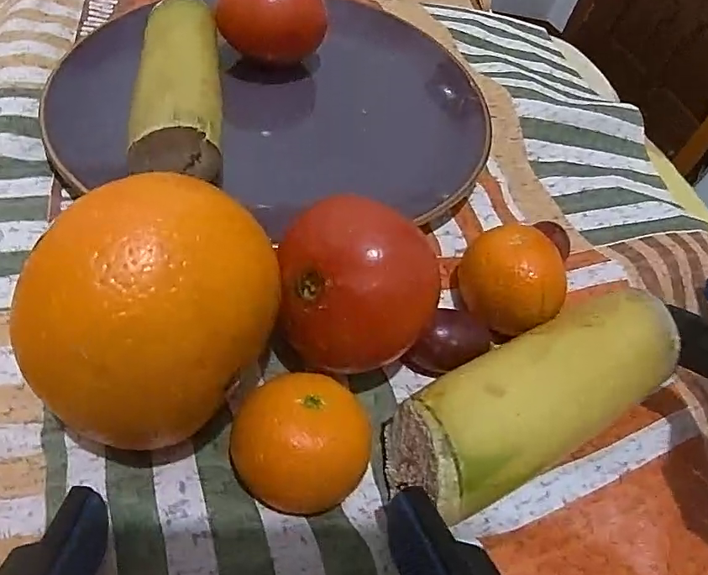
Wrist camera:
Query: Depth check: is the spot at pixel (433, 544) in front of the spot at pixel (373, 70) from the camera's point of view? Format: JSON
Result: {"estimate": true}
Query: Let me know how far beyond the spot at pixel (589, 552) the spot at pixel (217, 24) sits along the viewing direction. Measure in cm. Round it. Format: JSON
Result: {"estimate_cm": 9}
Query: between the spot at pixel (291, 470) and the spot at pixel (79, 58) which is further from camera
Format: JSON
Result: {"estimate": "spot at pixel (79, 58)"}
Query: In this image, is the spot at pixel (398, 434) over 30 cm away from the camera? Format: JSON
Result: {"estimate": false}
